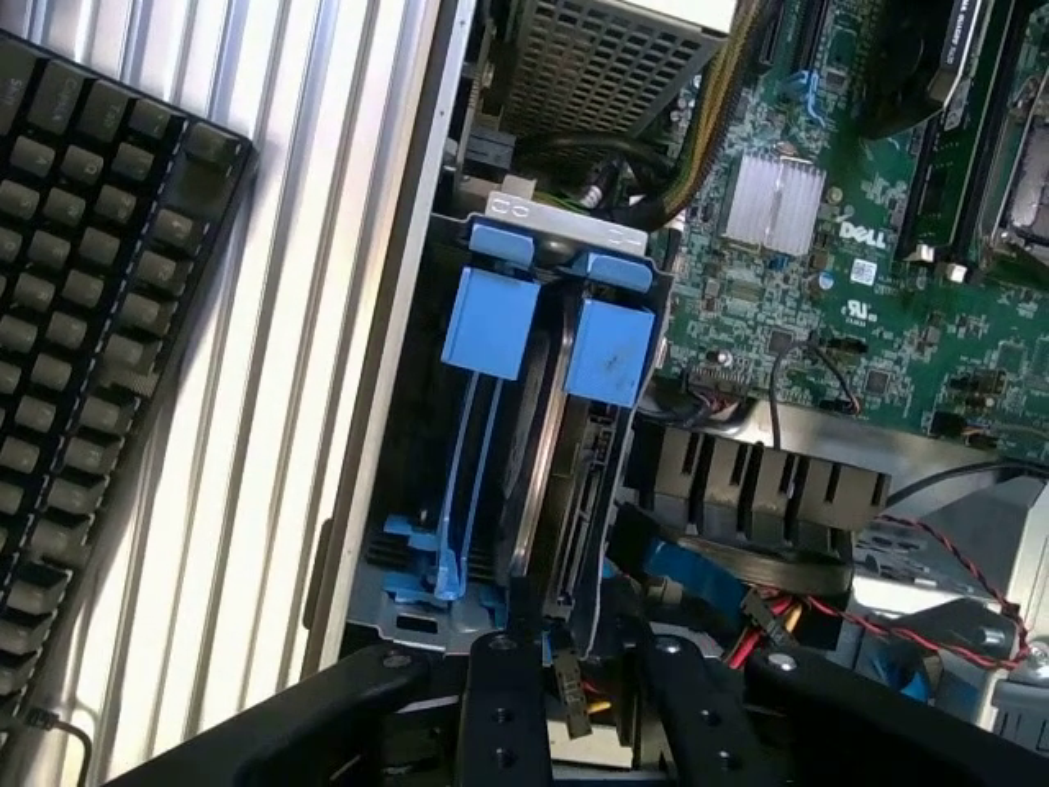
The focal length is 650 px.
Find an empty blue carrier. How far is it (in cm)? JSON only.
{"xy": [492, 320], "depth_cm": 17.1}
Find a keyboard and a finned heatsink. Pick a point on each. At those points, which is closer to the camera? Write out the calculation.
Keyboard: pixel (100, 328), depth ≈ 28.2 cm
Finned heatsink: pixel (776, 205), depth ≈ 31.2 cm
Compare the depths: 28.2 < 31.2
Closer: keyboard
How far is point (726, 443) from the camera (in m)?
0.249
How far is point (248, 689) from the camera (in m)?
0.336
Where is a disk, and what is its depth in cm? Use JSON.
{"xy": [577, 459], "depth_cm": 18.5}
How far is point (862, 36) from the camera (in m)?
0.320
